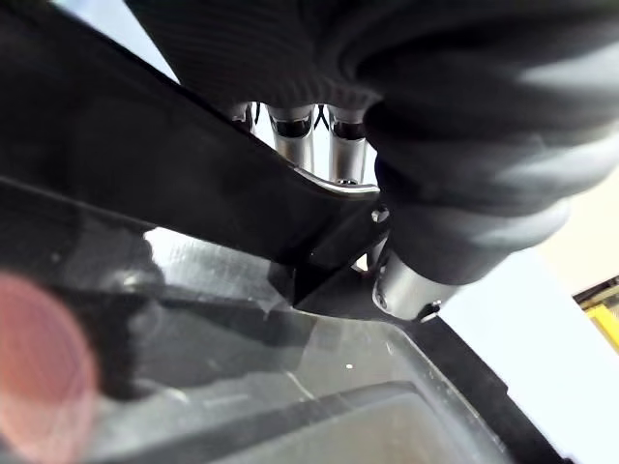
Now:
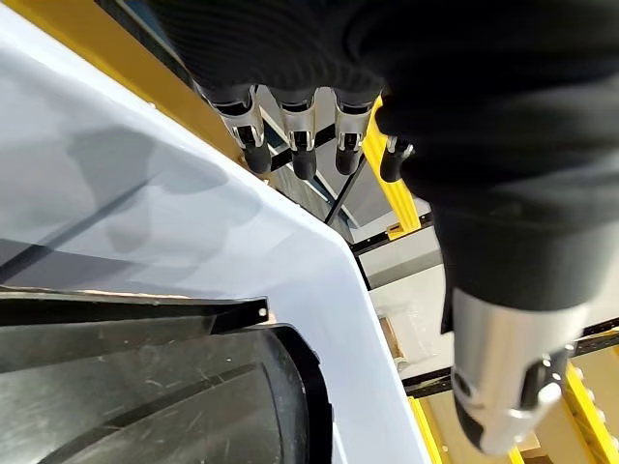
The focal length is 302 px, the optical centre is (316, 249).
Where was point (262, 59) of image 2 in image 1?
on the gripper
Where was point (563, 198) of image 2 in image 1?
moved
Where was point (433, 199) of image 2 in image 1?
on the gripper
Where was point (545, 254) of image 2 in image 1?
on the gripper
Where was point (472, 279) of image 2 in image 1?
on the gripper
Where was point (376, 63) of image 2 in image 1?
on the gripper
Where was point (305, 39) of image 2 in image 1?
on the gripper
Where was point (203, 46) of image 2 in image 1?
on the gripper
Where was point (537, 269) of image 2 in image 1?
on the gripper
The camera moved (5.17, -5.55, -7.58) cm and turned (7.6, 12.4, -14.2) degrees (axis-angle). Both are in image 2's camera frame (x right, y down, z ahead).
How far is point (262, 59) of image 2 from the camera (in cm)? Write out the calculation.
In image 1: it moves with the camera, so can't triangulate
Depth by eye ~ 7.5 cm
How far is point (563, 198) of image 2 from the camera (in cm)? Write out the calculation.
In image 1: it moved, so can't triangulate
Depth by eye ~ 5.0 cm
